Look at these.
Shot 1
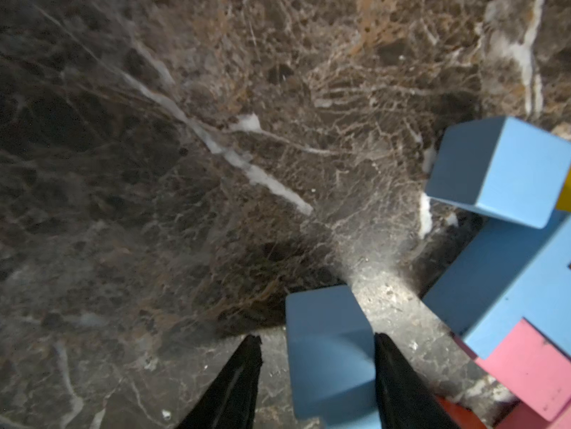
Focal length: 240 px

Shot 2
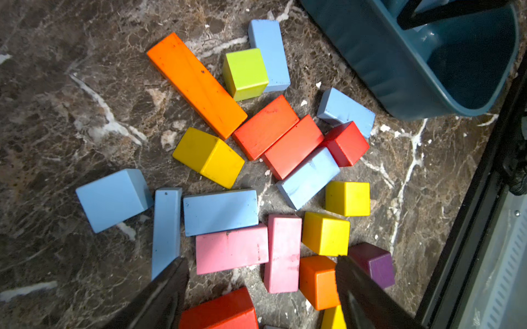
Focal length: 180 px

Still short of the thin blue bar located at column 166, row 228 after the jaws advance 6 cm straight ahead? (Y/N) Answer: N
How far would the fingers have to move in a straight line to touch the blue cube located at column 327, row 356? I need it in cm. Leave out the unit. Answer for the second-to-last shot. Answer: 2.0
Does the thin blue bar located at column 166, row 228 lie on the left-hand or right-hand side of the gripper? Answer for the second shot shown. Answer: left
